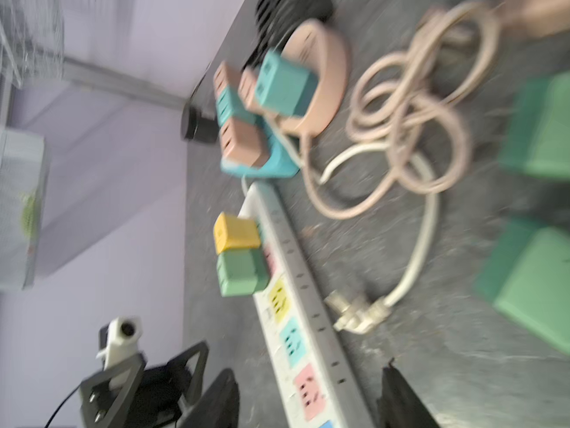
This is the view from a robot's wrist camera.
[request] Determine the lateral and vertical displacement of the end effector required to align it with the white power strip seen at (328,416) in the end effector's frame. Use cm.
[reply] 1.8 cm right and 13.8 cm down
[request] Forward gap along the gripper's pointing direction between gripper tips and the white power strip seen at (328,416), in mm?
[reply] approx. 79 mm
